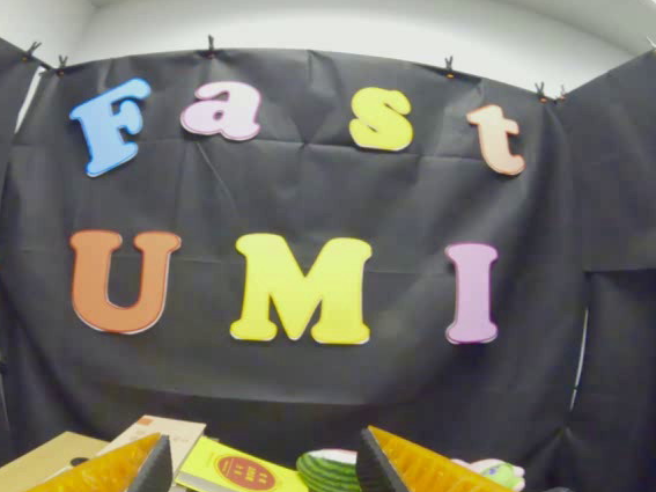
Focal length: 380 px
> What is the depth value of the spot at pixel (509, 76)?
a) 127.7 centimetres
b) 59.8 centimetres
a
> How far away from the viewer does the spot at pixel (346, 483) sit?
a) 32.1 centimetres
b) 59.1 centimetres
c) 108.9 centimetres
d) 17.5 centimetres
b
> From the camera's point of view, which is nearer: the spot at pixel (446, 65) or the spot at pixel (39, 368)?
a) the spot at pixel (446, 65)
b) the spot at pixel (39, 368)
b
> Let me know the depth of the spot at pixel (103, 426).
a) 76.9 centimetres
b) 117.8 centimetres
a
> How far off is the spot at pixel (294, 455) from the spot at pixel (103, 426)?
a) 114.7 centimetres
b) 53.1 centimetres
b
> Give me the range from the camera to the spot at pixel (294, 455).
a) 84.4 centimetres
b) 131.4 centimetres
a
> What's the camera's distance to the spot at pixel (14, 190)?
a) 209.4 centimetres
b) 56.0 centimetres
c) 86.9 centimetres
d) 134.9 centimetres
c
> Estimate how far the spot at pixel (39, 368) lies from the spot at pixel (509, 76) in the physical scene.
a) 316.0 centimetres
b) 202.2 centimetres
b
